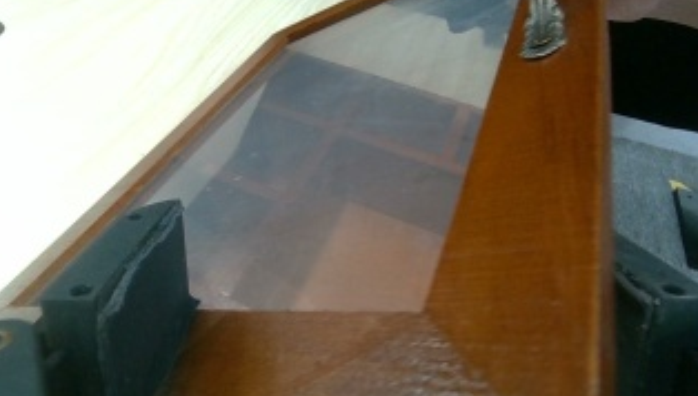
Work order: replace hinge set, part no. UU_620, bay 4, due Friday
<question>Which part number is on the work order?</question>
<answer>UU_620</answer>
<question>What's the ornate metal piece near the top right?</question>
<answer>a cabinet door handle</answer>
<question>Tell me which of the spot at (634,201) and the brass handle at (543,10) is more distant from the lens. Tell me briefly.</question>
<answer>The spot at (634,201).</answer>
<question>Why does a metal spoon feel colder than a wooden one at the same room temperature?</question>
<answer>Metal conducts heat away from your hand faster than wood does.</answer>
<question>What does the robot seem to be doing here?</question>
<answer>handling a small glass-fronted cabinet</answer>
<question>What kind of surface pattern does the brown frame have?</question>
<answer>wood grain</answer>
